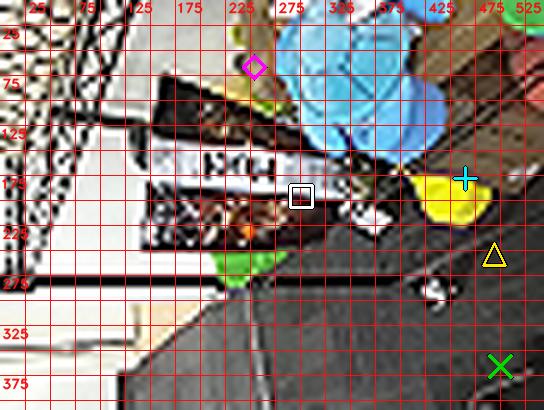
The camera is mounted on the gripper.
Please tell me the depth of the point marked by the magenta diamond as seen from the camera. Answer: 0.791 m.
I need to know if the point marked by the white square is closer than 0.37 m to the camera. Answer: No.
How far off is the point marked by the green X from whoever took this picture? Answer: 1.148 m.
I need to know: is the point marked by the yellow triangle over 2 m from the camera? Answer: No.
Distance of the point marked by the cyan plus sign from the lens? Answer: 0.843 m.
